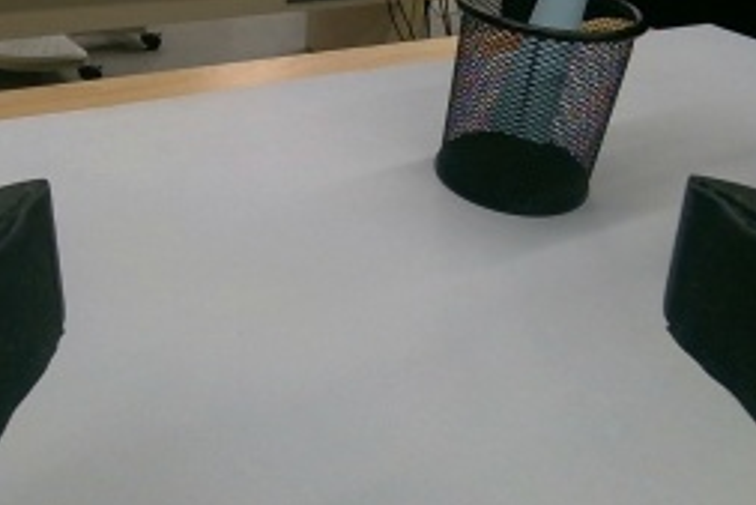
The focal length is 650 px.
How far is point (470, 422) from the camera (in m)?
0.216
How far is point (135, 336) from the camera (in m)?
0.244
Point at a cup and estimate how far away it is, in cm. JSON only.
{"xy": [536, 79], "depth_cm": 29.4}
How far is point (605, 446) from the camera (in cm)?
21.0
